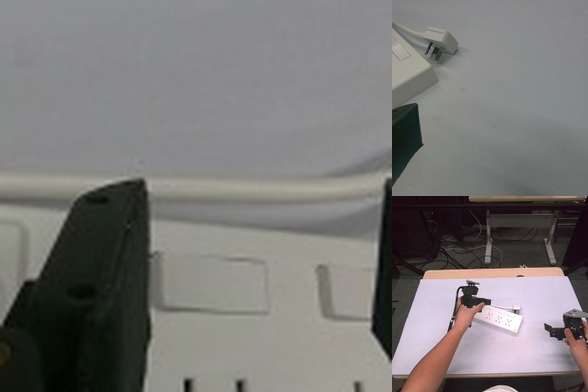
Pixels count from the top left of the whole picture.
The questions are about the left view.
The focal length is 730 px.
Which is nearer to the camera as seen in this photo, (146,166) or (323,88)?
(146,166)

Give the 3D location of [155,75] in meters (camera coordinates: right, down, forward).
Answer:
(-0.012, -0.036, 0.223)

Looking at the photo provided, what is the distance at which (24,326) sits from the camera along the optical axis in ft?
0.269

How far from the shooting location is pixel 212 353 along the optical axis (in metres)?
0.165

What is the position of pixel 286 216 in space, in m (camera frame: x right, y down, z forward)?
(0.027, 0.006, 0.214)

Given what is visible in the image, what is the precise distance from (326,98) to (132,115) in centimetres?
6.8

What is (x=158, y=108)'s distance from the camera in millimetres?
219

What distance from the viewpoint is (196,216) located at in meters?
0.205

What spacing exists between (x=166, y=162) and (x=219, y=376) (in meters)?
0.072

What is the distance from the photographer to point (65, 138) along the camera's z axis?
205mm

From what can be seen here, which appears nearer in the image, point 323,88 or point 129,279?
point 129,279

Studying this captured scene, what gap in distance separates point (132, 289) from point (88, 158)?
115mm

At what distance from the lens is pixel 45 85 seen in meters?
0.209

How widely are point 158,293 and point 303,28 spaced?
0.405ft

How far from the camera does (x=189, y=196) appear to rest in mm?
197

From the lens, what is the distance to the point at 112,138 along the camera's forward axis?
0.210 meters
